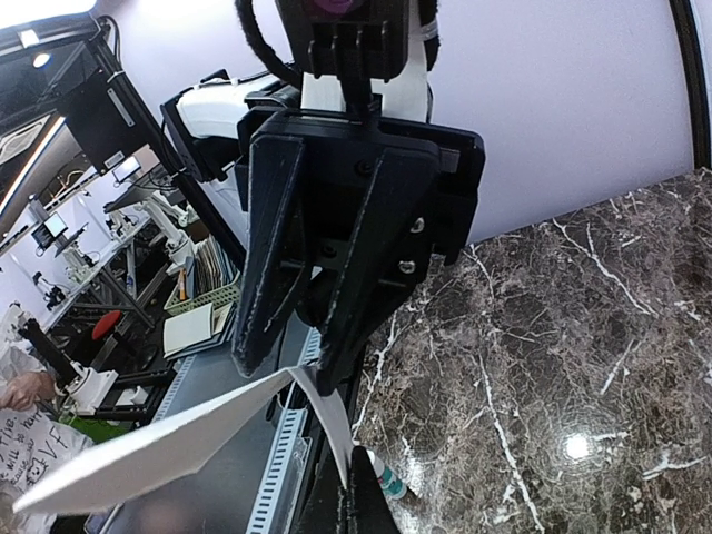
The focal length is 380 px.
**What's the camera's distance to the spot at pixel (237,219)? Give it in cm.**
79.9 centimetres

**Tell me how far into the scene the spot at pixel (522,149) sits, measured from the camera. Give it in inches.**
23.1 inches

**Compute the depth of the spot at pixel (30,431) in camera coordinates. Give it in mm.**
683 millimetres

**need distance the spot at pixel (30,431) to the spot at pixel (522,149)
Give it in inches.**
50.2 inches

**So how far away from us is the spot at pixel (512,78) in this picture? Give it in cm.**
52.5 centimetres

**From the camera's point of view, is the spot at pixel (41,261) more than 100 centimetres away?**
yes

